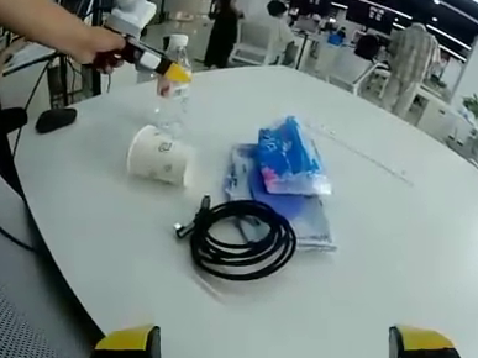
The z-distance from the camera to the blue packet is 36.2 cm.
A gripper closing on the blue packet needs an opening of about 8.8 cm.
